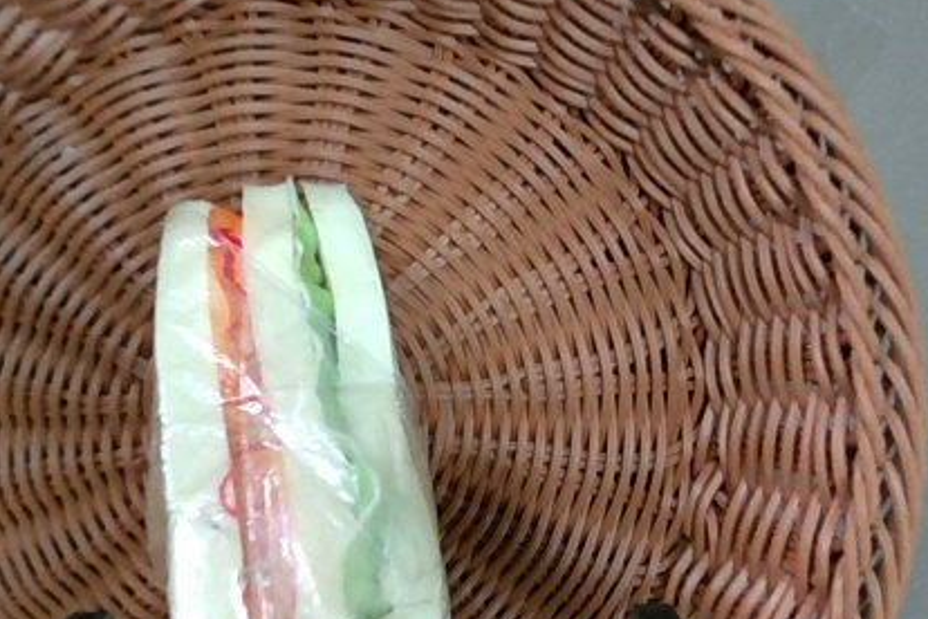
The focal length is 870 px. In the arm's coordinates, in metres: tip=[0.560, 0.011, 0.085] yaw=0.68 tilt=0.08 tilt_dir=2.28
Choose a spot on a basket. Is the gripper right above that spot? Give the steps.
Basket: at (671, 245)
Going straight down, the gripper lands at: (368, 580)
Gap right in the image ≈ 0.077 m
Gap up in the image ≈ 0.061 m
Image right, in the arm's axes = (cos(yaw), sin(yaw)) = (cos(0.68), sin(0.68)) = (0.778, 0.629)
Image up, in the arm's axes = (-sin(yaw), cos(yaw)) = (-0.629, 0.778)
Move = gap right × image right + gap up × image up = 0.077 × (0.778, 0.629) + 0.061 × (-0.629, 0.778) = (0.022, 0.096) m
Target = tip + move = (0.560, 0.011) + (0.022, 0.096) = (0.582, 0.107) m
Distance to move = √(0.022² + 0.096²) = 0.098 m
Lined up (within 0.02 m)? 0.098 ≥ 0.02, so no
